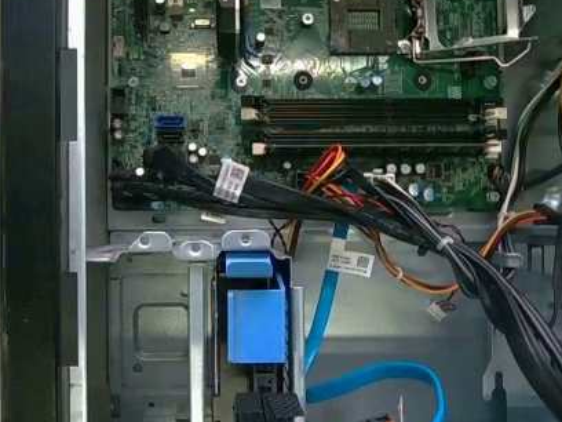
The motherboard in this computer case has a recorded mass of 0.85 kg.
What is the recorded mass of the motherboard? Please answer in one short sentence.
The recorded mass of the motherboard is 0.85 kg.
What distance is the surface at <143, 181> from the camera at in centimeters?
Around 29.0 cm
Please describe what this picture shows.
The picture shows the inside of an open computer case, with a green motherboard at the top, bundled cables across the middle, and a blue plastic part set among metal brackets below.
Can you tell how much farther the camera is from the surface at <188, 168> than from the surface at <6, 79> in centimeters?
Around 10.0 cm
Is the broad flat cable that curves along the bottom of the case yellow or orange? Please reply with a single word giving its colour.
Blue
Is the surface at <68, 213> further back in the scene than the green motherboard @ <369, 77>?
No
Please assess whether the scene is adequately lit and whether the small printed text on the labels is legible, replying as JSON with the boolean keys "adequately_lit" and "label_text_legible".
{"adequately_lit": true, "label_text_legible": false}
